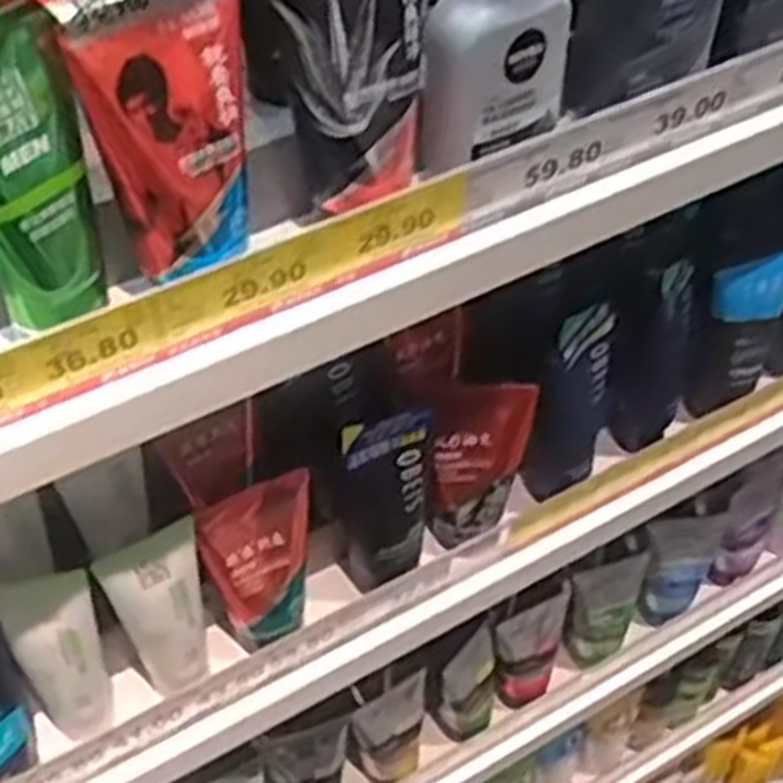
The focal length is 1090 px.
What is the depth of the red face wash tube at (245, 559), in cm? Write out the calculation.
Opposite edges: (253, 484), (253, 649)
Actual span ≈ 9.9 cm
Apparent span = 649 − 484 = 165 px
Depth = focal length × actual span / apparent span = 1090 × 9.9 / 165 = 65.4 cm
